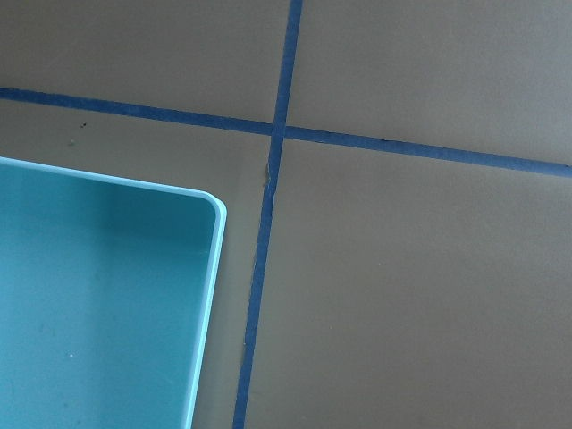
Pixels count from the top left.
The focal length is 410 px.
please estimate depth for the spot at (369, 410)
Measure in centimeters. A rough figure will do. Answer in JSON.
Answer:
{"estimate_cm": 36}
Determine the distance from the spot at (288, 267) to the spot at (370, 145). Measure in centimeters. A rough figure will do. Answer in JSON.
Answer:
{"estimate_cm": 12}
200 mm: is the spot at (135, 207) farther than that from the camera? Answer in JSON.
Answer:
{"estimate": true}
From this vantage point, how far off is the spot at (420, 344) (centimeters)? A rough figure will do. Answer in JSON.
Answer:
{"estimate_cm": 36}
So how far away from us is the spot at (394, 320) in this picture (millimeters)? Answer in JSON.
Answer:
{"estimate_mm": 358}
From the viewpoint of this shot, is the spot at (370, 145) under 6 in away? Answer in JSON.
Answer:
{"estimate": false}
